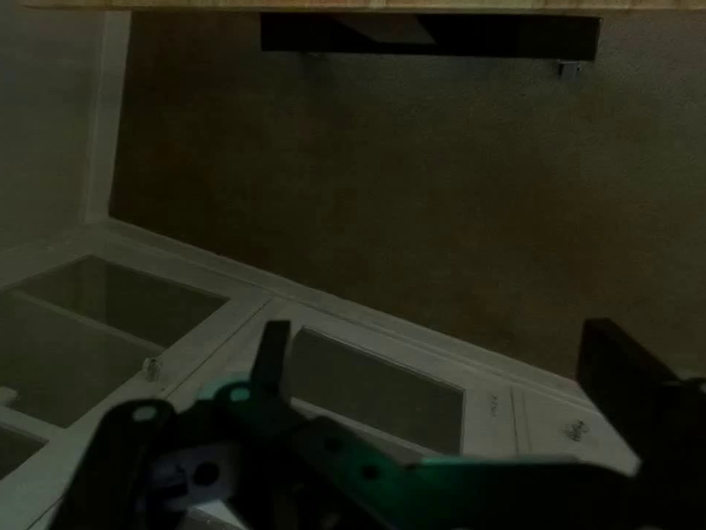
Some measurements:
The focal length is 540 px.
Input: Let me know the depth of the surface at x=623, y=193.
Output: The depth is 108.6 cm.
Input: Need depth of the surface at x=88, y=142 from the camera.
Output: Its depth is about 123.4 cm.
Input: Need depth of the surface at x=351, y=241 from the camera.
Output: Looks like 125.8 cm.
Input: Estimate how far the surface at x=248, y=50 lies from the surface at x=623, y=193 in the physical scene.
Output: About 84.0 cm, straight-line.
Input: Tell me how far into the scene the surface at x=393, y=140 sits, measured from the camera.
Output: It's roughly 116.7 cm from the lens.
Input: Looking at this photo, what's the depth of the surface at x=473, y=361?
Output: Approximately 122.3 cm.
Input: Give me the direct distance from the surface at x=351, y=241 to the surface at x=27, y=199.
Output: Roughly 70.0 cm in a straight line.
Input: How far from the camera would you say the surface at x=248, y=50 is?
Output: Maybe 118.9 cm.
